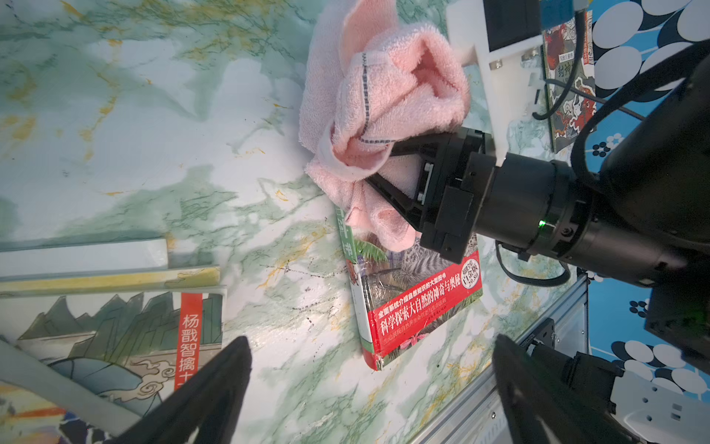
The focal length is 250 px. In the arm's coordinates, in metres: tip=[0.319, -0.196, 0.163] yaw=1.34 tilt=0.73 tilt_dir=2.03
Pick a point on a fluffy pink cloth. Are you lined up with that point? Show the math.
Fluffy pink cloth: at (385, 91)
Going straight down, the gripper lands at: (271, 267)
Offset right in the image ≈ 0.036 m
Offset up in the image ≈ 0.110 m
Image right, in the arm's axes = (cos(yaw), sin(yaw)) = (cos(1.34), sin(1.34)) = (0.229, 0.973)
Image up, in the arm's axes = (-sin(yaw), cos(yaw)) = (-0.973, 0.229)
Move = offset right · image right + offset up · image up = 0.036 · (0.229, 0.973) + 0.110 · (-0.973, 0.229) = (-0.099, 0.060) m
Target = tip + move = (0.319, -0.196) + (-0.099, 0.060) = (0.220, -0.136) m
Length of the move = √((-0.099)² + 0.060²) = 0.116 m
Lined up (within 0.02 m)? 0.116 ≥ 0.02, so no
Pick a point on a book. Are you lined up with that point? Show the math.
Book: at (410, 289)
Going straight down, the gripper lands at: (271, 267)
Offset right in the image ≈ 0.139 m
Offset up in the image ≈ -0.036 m
Image right, in the arm's axes = (cos(yaw), sin(yaw)) = (cos(1.34), sin(1.34)) = (0.229, 0.973)
Image up, in the arm's axes = (-sin(yaw), cos(yaw)) = (-0.973, 0.229)
Move = offset right · image right + offset up · image up = 0.139 · (0.229, 0.973) + (-0.036) · (-0.973, 0.229) = (0.067, 0.127) m
Target = tip + move = (0.319, -0.196) + (0.067, 0.127) = (0.386, -0.069) m
Length of the move = √(0.067² + 0.127²) = 0.144 m
Lined up (within 0.02 m)? 0.144 ≥ 0.02, so no
